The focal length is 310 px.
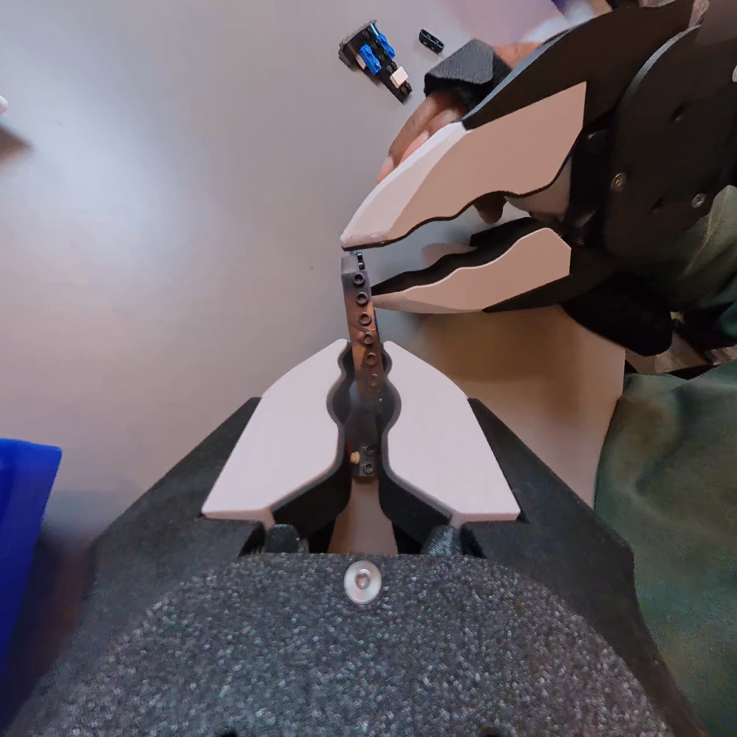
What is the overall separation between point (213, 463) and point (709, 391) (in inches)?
13.60

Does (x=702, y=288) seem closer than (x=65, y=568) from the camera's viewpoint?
No

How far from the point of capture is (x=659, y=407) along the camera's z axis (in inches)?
10.04

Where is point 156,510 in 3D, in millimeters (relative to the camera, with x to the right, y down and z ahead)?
(-42, 28, 62)

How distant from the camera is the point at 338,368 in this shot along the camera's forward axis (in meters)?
0.107

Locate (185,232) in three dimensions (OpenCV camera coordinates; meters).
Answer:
(-0.086, -0.064, 0.145)

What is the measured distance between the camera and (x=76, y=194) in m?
0.130

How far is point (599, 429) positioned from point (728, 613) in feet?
0.390

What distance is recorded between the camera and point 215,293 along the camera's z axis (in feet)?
0.477

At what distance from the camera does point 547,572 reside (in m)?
0.054

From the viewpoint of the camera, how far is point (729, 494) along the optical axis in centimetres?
18.5

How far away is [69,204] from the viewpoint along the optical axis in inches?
5.02

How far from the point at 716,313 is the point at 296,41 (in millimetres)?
417

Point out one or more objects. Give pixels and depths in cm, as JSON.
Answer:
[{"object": "grey table", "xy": [159, 199], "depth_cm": 14.3}, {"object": "black holed beam", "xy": [362, 316], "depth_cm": 12.1}]

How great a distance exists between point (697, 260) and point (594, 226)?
215mm

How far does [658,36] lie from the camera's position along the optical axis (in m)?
0.096

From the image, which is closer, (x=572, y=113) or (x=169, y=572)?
(x=169, y=572)

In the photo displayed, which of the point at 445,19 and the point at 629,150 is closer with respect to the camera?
the point at 629,150
